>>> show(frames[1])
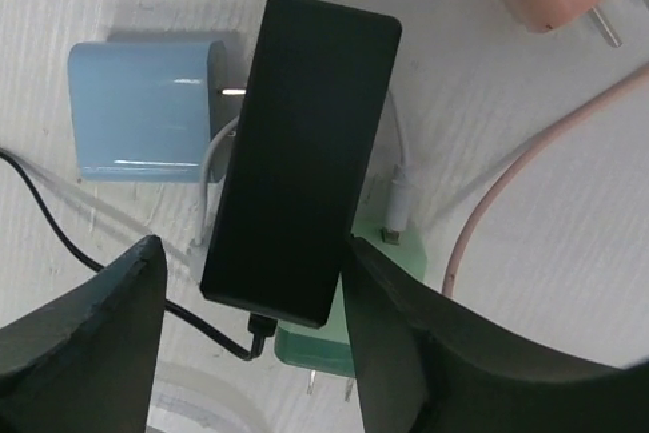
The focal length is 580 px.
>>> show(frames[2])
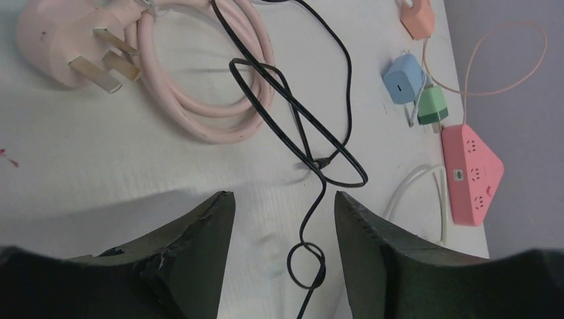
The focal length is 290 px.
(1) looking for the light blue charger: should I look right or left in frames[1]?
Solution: left
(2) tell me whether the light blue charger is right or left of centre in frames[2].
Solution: right
